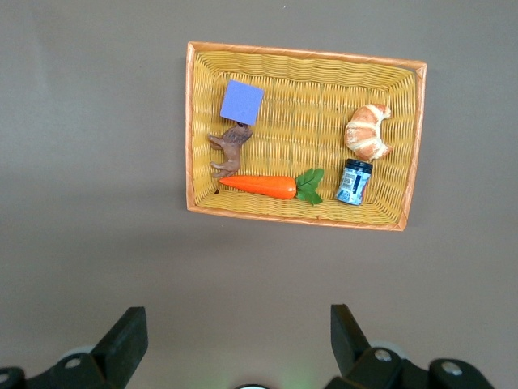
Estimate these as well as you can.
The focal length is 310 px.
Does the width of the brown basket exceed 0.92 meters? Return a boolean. False
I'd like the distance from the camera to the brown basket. 0.572 meters
